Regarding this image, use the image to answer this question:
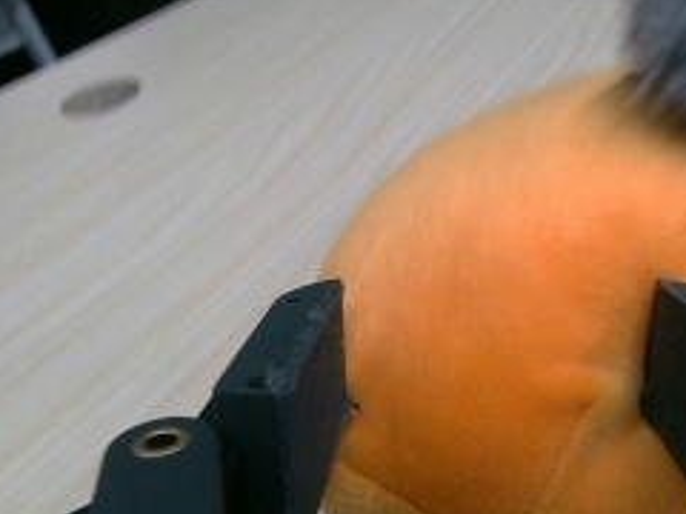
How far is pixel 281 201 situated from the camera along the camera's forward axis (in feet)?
0.963

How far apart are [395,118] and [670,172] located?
0.256 m

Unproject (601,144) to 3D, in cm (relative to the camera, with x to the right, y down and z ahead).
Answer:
(4.0, -1.7, 9.1)

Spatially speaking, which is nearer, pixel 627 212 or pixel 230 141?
pixel 627 212

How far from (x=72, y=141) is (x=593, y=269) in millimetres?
358

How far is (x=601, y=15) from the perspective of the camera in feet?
1.260

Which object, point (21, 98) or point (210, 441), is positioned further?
point (21, 98)

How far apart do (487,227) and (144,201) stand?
0.838 feet

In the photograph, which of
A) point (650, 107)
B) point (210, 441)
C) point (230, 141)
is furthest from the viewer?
point (230, 141)

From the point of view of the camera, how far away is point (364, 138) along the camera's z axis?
0.322 m

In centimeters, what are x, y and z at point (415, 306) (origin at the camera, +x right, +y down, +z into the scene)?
(1.1, 0.8, 9.4)

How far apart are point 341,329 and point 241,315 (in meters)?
0.153

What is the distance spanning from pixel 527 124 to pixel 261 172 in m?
0.228

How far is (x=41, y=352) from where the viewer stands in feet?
0.820

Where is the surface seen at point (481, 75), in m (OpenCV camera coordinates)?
(0.080, -0.104, 0.351)

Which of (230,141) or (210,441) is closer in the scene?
(210,441)

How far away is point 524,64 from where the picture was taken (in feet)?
1.159

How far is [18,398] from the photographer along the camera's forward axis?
23.4 cm

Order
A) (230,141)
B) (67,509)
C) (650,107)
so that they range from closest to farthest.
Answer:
1. (650,107)
2. (67,509)
3. (230,141)

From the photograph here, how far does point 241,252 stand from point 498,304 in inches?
7.64

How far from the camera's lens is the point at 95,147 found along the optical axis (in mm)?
371

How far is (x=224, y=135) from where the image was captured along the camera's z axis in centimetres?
35.3

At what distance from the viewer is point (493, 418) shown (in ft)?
0.283
